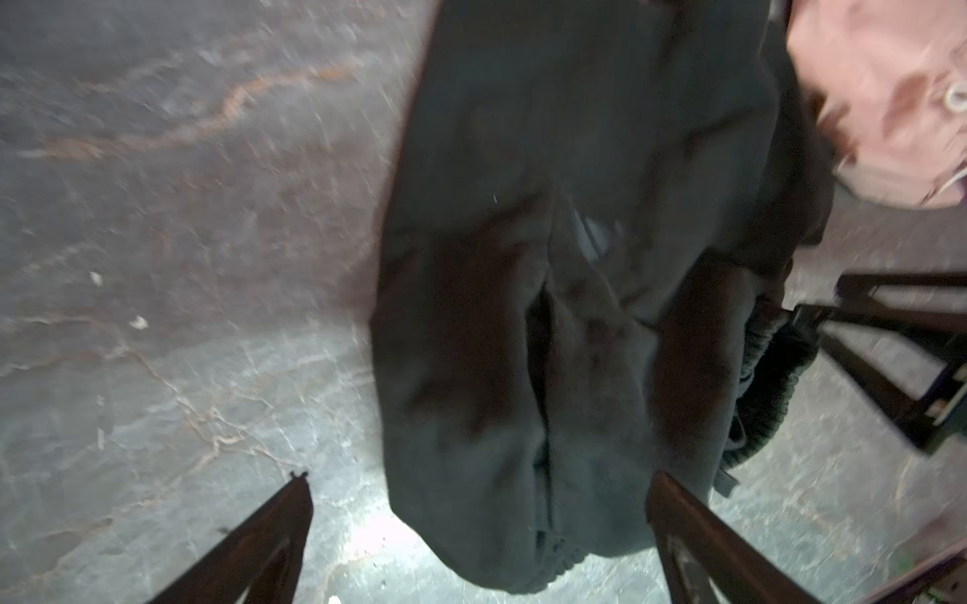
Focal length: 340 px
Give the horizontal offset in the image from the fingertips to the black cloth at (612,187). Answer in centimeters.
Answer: 9.9 cm right
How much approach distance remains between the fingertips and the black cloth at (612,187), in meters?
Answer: 0.192 m
